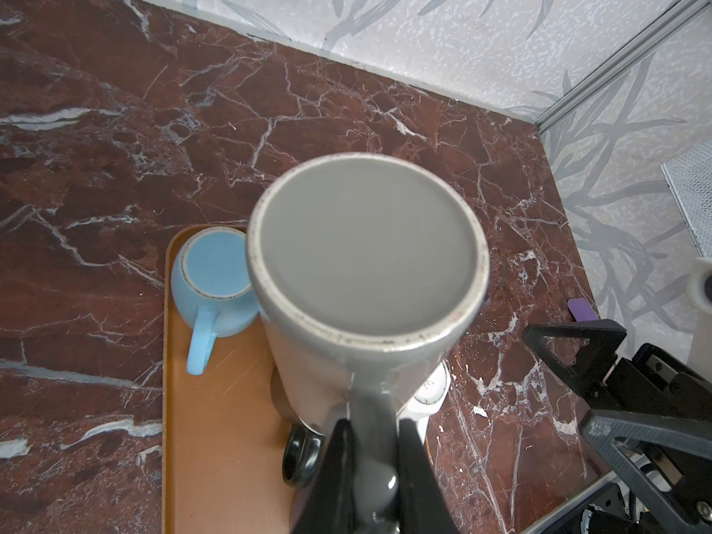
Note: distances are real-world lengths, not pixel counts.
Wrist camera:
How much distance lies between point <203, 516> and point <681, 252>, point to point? roughly 86.3 cm
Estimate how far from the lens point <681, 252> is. Maybe 54.9 cm.
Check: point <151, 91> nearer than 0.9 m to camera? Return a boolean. true
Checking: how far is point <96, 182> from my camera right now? Estimated at 32.5 cm.
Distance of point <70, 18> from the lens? It's 36.2 cm away.
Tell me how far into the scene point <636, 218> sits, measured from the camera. It's about 61.0 cm away.
